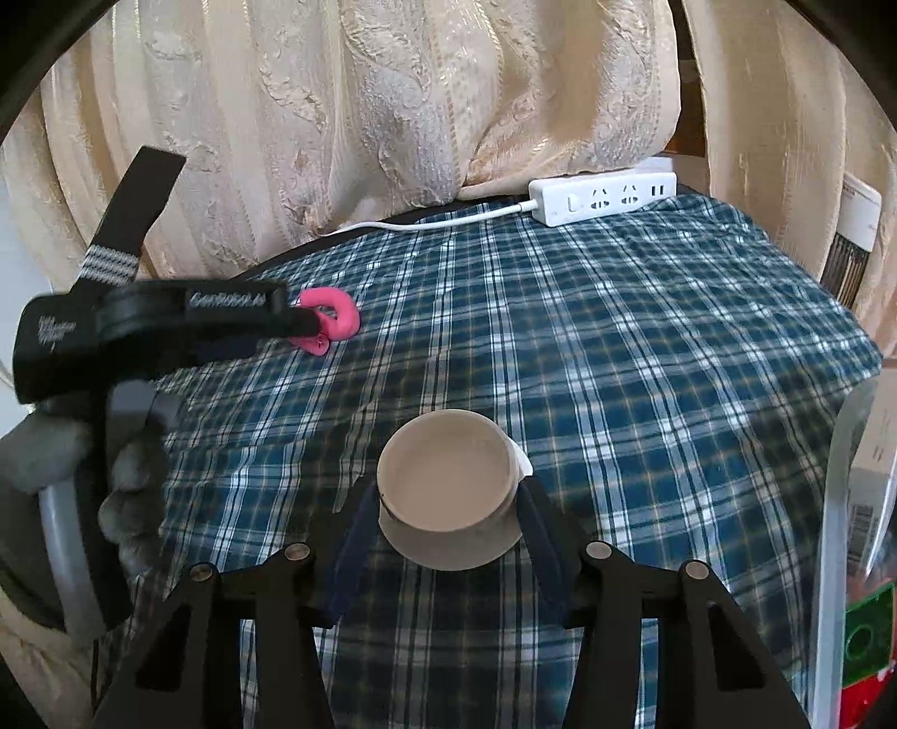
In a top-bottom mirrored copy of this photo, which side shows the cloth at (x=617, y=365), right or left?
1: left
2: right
2

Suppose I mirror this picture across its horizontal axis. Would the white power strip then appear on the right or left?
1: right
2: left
1

